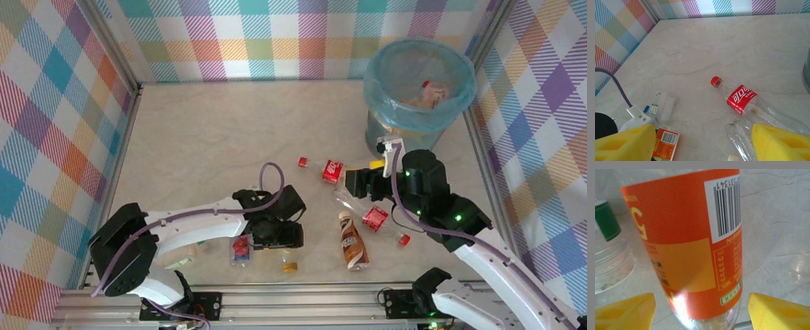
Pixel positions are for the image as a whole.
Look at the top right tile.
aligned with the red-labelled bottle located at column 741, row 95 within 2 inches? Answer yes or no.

no

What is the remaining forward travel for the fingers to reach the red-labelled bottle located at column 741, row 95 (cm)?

About 19.4 centimetres.

